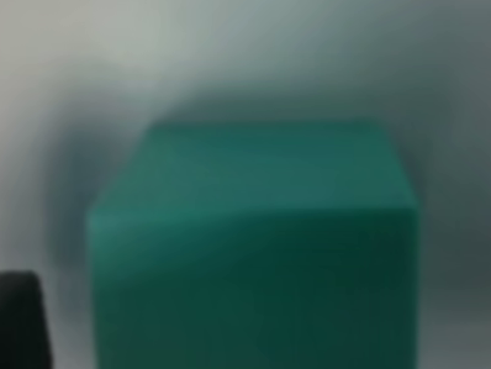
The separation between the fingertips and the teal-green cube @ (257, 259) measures 23 mm.
